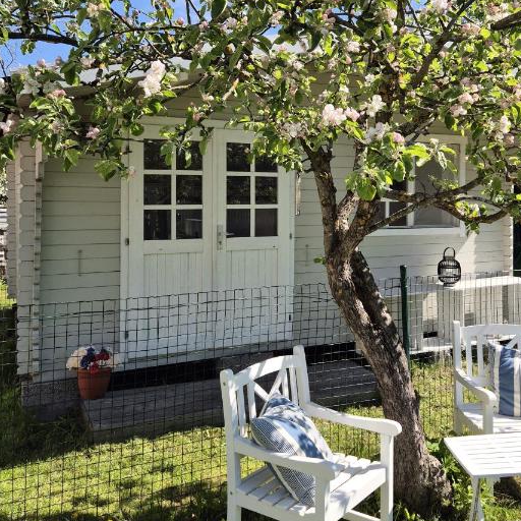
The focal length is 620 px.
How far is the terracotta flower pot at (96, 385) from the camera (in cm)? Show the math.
Endpoints: (77, 384), (109, 384)
Real size ≈ 28.7 cm
Size in pixels = 109 − 77 = 32 px
Depth = focal length × real size ÷ size in pixels = 620 × 28.7 ÷ 32 = 556.1 cm
